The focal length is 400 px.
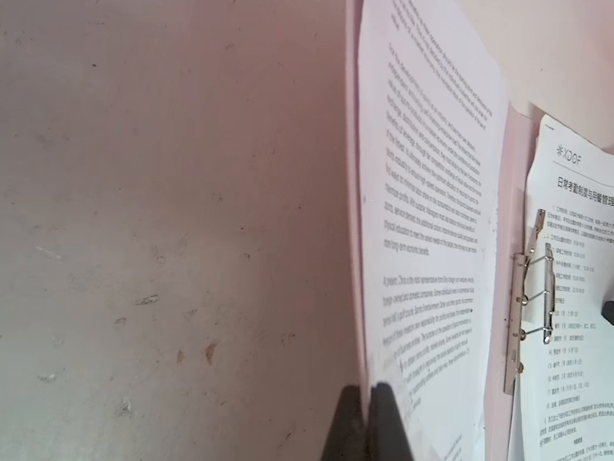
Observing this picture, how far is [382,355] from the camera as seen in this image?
110 millimetres

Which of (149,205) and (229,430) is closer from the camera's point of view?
(149,205)

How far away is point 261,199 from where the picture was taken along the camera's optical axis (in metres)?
0.20

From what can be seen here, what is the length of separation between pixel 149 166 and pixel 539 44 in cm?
32.7

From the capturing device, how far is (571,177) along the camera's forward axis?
1.115 feet

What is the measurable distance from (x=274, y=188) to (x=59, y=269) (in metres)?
0.09

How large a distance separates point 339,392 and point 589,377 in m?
0.28

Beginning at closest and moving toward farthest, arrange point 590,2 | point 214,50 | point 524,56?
point 214,50, point 524,56, point 590,2

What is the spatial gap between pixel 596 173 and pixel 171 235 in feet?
1.30

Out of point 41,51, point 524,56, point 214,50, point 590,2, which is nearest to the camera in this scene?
point 41,51

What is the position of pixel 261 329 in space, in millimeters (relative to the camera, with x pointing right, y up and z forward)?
(-20, -42, 201)

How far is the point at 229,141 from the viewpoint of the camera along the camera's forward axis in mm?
189

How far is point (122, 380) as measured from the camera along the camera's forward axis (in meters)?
0.17

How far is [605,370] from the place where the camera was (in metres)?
0.37

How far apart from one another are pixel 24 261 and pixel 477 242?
0.23 meters

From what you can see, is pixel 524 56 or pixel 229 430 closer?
pixel 229 430

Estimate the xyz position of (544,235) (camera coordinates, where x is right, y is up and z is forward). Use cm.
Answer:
(19.9, -0.3, 31.6)

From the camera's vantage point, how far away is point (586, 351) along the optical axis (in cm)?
35.5

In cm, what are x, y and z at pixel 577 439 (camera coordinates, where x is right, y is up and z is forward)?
(24.2, -17.2, 34.9)

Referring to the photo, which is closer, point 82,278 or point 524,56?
point 82,278

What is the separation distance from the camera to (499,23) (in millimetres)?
285

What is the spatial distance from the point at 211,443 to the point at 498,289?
211mm

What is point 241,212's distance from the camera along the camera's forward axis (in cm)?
19.4
